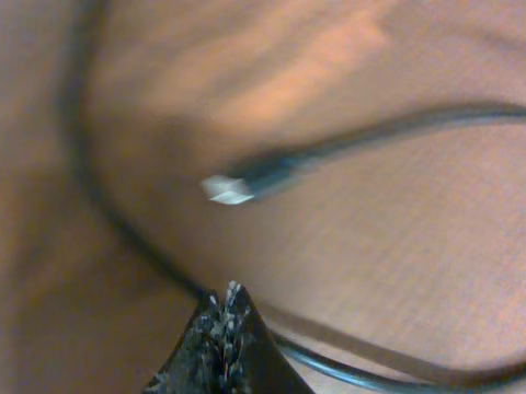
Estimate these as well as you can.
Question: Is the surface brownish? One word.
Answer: Yes

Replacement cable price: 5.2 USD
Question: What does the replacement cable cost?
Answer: 5.2 USD

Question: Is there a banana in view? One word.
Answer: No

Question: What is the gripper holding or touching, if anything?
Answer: It doesn't appear to be holding anything, though a dark cable passes behind its tip.

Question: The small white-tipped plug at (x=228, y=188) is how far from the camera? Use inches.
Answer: The camera is 5 in from the small white-tipped plug at (x=228, y=188).

